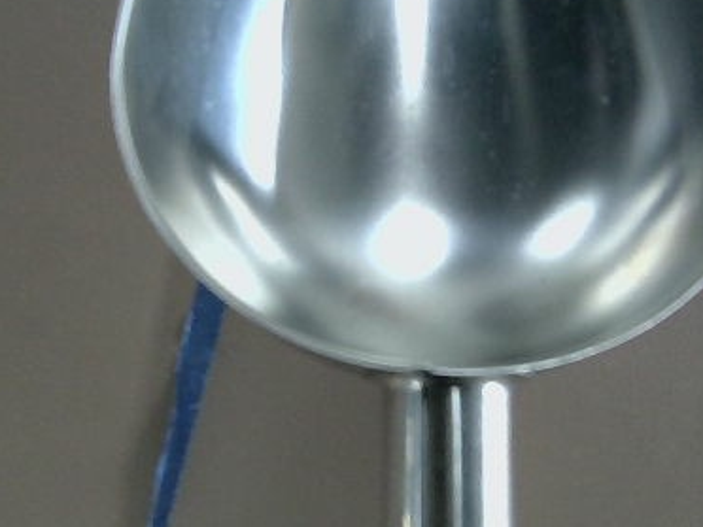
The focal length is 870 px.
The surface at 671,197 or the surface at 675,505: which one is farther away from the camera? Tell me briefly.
The surface at 675,505, by depth.
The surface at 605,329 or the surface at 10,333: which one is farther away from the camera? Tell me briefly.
The surface at 10,333, by depth.
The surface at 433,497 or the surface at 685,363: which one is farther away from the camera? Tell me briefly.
The surface at 685,363, by depth.
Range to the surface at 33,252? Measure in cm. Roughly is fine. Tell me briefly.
I'd say 26 centimeters.
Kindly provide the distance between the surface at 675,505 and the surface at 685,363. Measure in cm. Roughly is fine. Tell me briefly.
4 centimeters or so.
